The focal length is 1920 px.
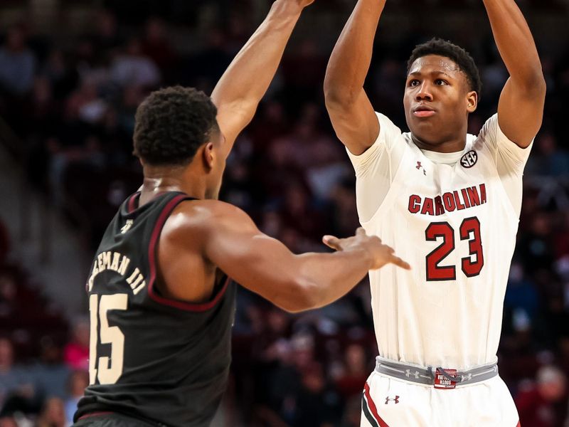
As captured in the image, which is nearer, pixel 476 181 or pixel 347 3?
pixel 476 181

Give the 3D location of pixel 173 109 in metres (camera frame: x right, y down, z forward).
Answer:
(-0.44, -0.41, 7.54)

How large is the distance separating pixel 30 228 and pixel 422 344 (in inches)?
704

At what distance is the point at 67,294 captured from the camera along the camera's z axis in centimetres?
2519

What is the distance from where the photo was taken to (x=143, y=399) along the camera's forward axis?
729 cm

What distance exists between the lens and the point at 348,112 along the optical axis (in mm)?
9492

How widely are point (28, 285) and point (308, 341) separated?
13.2 ft

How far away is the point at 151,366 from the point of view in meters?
7.30

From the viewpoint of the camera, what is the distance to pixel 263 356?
2178cm

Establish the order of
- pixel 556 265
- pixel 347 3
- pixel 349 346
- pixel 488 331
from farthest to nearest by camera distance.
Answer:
pixel 347 3 > pixel 556 265 > pixel 349 346 > pixel 488 331

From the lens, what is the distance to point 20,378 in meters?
19.5

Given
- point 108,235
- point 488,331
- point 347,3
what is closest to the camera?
point 108,235

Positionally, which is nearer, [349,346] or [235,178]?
[349,346]

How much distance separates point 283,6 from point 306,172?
17.9 m

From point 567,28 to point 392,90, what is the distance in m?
5.81

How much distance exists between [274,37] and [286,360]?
11.7m

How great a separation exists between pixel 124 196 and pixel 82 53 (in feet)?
15.5

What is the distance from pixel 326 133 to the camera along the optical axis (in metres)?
29.7

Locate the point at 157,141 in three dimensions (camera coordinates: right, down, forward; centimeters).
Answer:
(-50, -28, 752)

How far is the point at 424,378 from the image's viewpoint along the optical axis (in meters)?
9.46

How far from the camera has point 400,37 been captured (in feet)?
114

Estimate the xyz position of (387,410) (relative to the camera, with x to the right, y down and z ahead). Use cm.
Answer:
(51, 96, 940)

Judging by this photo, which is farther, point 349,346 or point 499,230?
point 349,346
